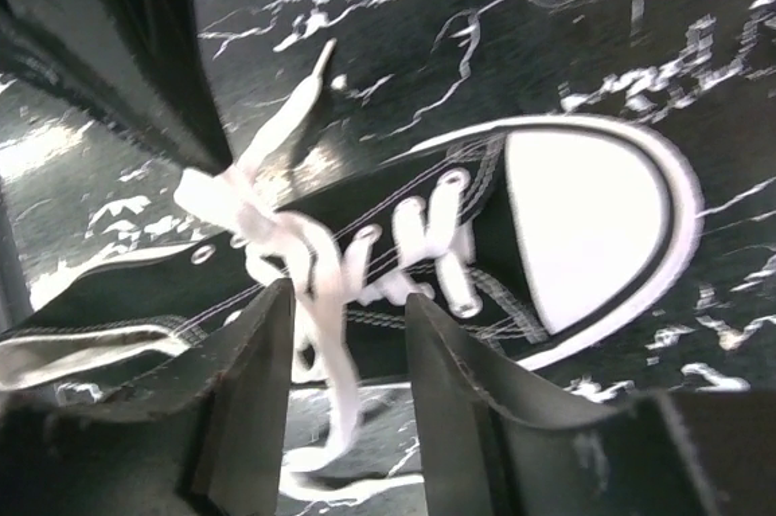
Operator: Relative to my fingertips, how far to the side is the shoe, in centimetres? Return JSON. Positive means right.
Robot: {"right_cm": 6.3}
Operator: What's the approach distance from the fingertips to the shoe, in centimetres? Return JSON.
Robot: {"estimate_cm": 2.8}
